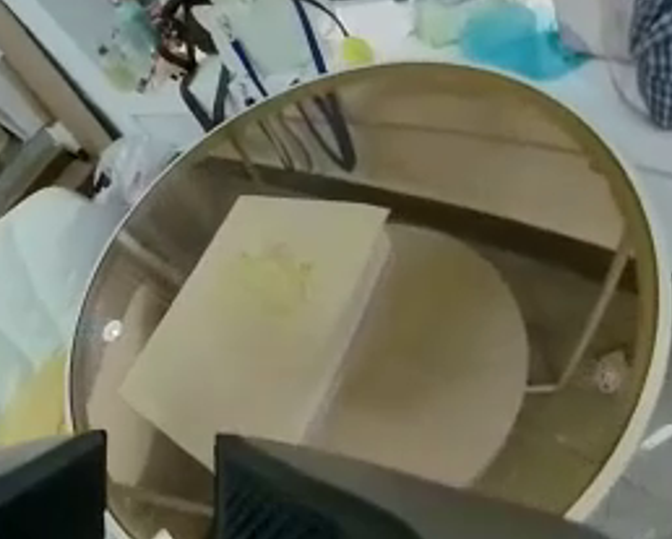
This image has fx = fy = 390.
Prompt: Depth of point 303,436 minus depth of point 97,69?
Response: -0.783 m.

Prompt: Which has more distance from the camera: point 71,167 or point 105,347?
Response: Point 71,167.

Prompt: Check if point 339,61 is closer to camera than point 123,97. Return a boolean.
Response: True

